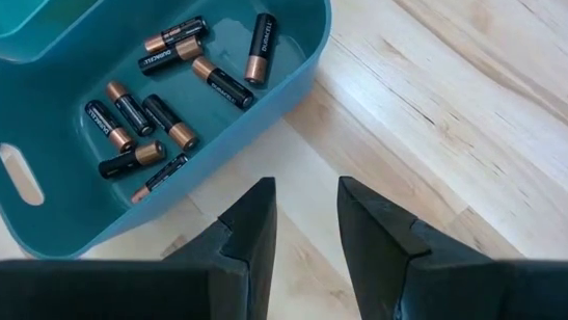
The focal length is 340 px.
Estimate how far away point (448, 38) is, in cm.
22.2
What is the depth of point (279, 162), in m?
0.233
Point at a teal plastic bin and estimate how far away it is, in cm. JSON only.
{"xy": [22, 100], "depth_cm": 22.9}
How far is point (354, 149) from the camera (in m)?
0.223
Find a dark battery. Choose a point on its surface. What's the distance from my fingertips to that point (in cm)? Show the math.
Where the fingertips would meet: at (303, 193), depth ≈ 10.9 cm
Dark battery: at (190, 28), depth ≈ 25.1 cm
Forward = object depth - fingertip depth = 25.1 - 10.9 = 14.2 cm
Right of the fingertips ≈ -7.0 cm
Down from the fingertips ≈ -9.8 cm
Distance = sqrt(forward^2 + right^2 + down^2) = sqrt(14.2^2 + (-7.0)^2 + (-9.8)^2) = 18.6 cm
